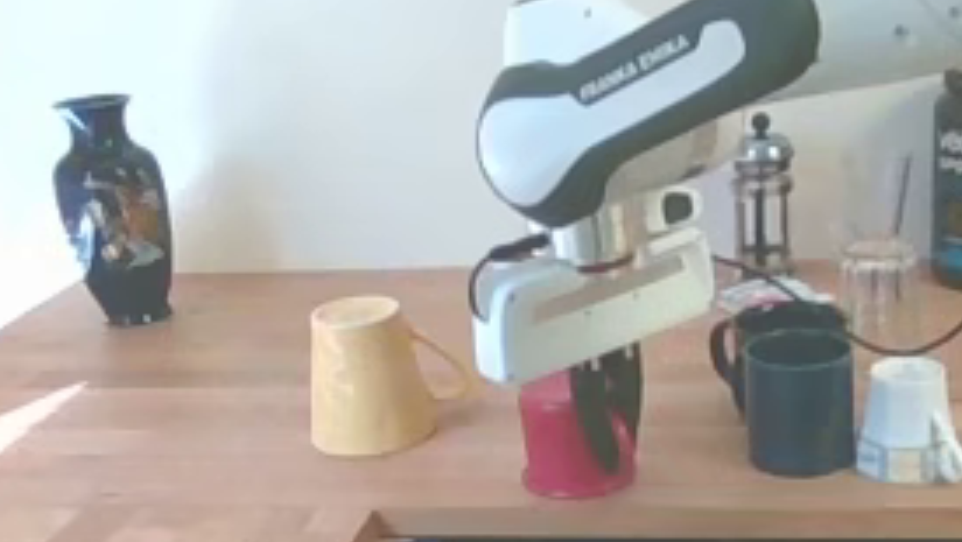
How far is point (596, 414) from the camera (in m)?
1.035
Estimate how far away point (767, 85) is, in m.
0.712
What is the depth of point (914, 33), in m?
0.682
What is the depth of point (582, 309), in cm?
98.8
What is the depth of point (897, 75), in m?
0.715
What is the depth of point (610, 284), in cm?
100.2
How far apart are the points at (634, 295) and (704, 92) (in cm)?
29.9
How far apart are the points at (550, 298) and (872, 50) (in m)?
0.340
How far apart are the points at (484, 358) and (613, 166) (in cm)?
22.3
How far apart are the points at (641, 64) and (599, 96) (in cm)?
3.5
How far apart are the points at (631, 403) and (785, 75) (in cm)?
38.5
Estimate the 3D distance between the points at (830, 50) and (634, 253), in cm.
32.8
